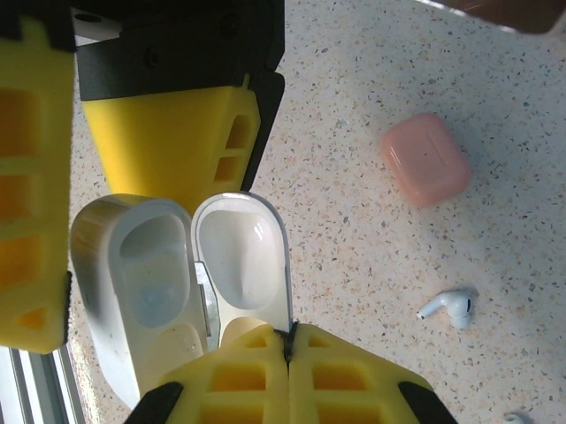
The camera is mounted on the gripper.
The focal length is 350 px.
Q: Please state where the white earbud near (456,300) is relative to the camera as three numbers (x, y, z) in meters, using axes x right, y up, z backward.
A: 0.106, -0.052, -0.212
